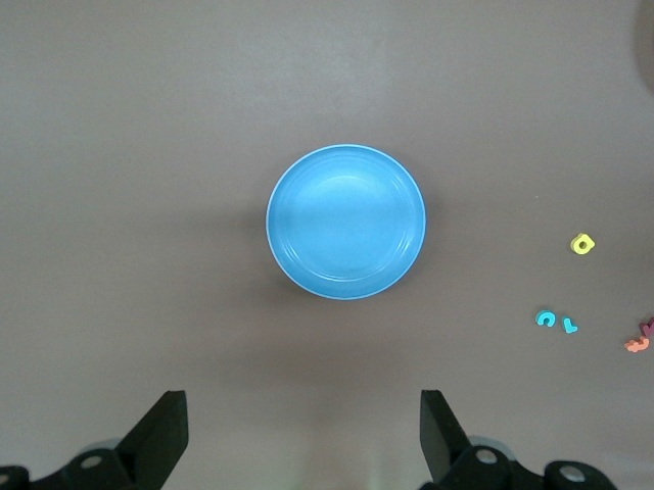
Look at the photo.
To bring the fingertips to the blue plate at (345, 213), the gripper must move 30 mm right, 77 mm up and 353 mm forward.
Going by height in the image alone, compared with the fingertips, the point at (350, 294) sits higher.
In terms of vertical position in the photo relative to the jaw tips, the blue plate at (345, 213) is further up.
